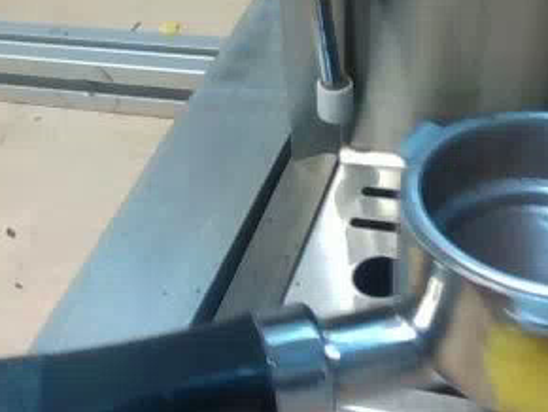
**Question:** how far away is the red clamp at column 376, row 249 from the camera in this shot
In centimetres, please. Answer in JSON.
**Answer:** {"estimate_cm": null}

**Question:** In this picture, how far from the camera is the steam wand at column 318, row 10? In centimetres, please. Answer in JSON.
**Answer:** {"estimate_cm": 38.1}

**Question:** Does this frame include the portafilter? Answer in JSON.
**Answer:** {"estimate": true}

